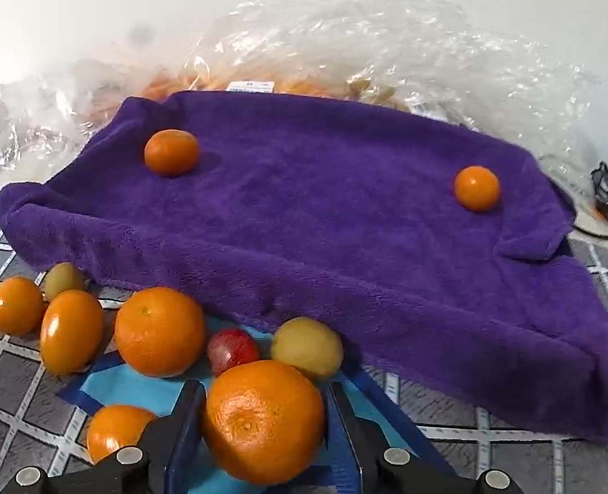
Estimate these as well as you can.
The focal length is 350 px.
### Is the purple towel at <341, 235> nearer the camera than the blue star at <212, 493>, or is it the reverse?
the blue star

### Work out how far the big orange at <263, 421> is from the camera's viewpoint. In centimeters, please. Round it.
9 centimetres

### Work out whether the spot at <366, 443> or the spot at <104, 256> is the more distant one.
the spot at <104, 256>

